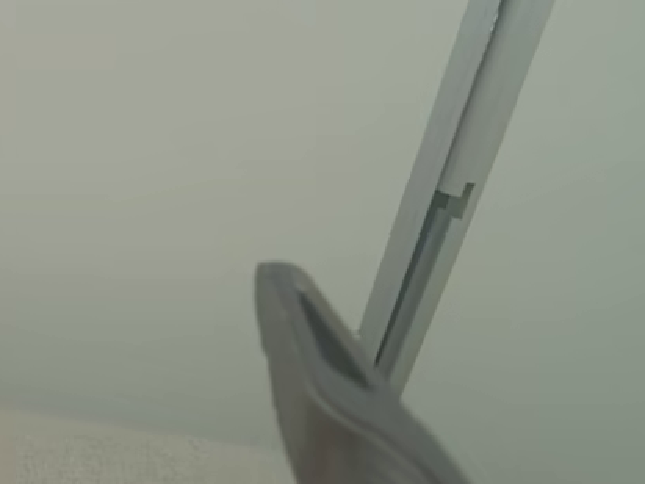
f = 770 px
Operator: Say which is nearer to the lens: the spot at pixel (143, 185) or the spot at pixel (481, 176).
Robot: the spot at pixel (143, 185)
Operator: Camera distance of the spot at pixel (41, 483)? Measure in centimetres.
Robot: 35.5 cm
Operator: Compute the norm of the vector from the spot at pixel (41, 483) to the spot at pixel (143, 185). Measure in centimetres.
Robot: 33.7 cm
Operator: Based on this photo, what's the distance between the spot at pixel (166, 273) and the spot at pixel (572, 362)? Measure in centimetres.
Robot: 41.6 cm
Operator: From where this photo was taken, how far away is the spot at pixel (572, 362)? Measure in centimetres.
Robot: 83.7 cm
